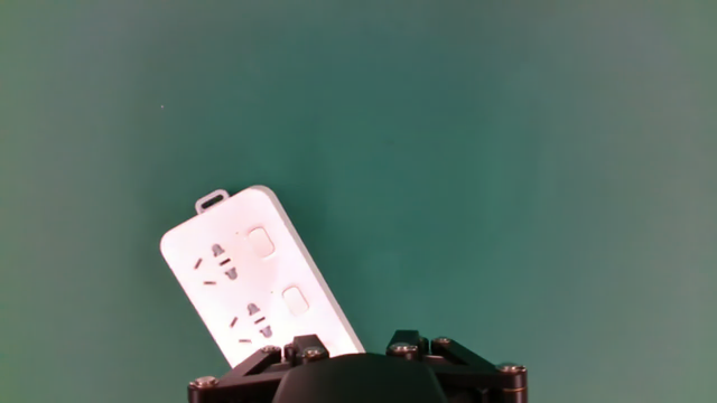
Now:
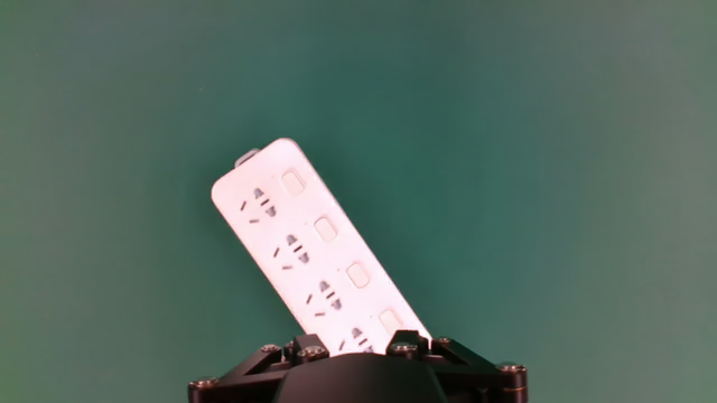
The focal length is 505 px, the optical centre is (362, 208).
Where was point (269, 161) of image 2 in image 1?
[236, 213]
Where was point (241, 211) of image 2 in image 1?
[195, 269]
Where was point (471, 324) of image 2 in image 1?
out of view
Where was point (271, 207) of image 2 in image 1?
[232, 269]
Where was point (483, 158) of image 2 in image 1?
[496, 227]
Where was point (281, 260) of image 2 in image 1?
[239, 331]
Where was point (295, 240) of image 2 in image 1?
[257, 310]
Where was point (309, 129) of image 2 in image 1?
[291, 169]
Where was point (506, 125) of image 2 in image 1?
[531, 191]
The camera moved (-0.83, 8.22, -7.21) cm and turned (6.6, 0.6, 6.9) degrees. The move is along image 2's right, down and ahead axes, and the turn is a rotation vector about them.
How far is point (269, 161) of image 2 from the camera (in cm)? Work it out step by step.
Same point in image 1: (236, 213)
Lens distortion: small
With the camera's turn undone = (236, 213) rotated by (-6.6, -0.6, -6.9) degrees = (234, 287)
Shift in y = 287 - 161 = 126 px
Pixels from centre = 287 - 208 = 79 px
Depth = (focal length * move down - pixels from centre * move ahead) / shift = (505 * 8.22 - 79 * (-7.21)) / 126 = (4151.1 - (-569.59)) / 126 = 4720.69 / 126 = 37.5 cm
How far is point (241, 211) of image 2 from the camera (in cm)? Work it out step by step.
Same point in image 1: (195, 269)
Lens distortion: small
With the camera's turn undone = (195, 269) rotated by (-6.6, -0.6, -6.9) degrees = (197, 350)
Shift in y = 350 - 211 = 139 px
Pixels from centre = 350 - 208 = 142 px
Depth = (focal length * move down - pixels from centre * move ahead) / shift = (505 * 8.22 - 142 * (-7.21)) / 139 = (4151.1 - (-1023.82)) / 139 = 5174.92 / 139 = 37.2 cm
